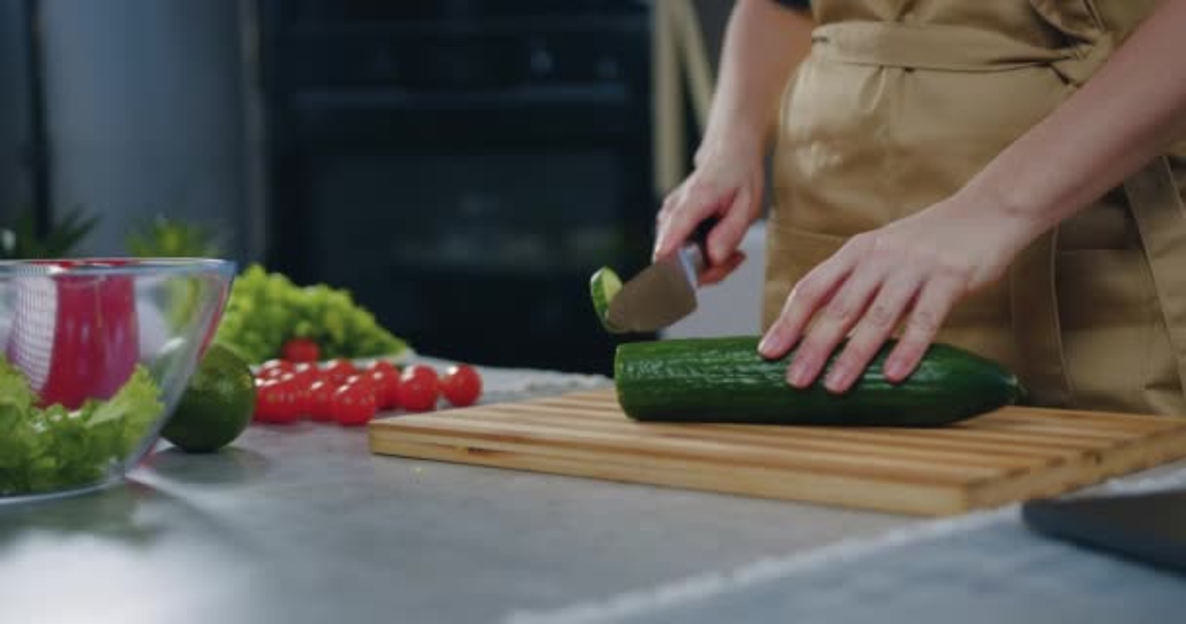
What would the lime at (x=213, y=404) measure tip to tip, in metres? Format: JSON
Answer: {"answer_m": 0.06}
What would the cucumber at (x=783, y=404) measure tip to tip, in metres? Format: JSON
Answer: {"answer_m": 0.23}
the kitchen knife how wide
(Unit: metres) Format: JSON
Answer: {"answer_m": 0.04}
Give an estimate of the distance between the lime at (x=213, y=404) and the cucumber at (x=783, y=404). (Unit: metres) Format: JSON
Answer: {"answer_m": 0.33}
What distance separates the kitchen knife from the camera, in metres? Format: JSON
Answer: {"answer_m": 1.46}
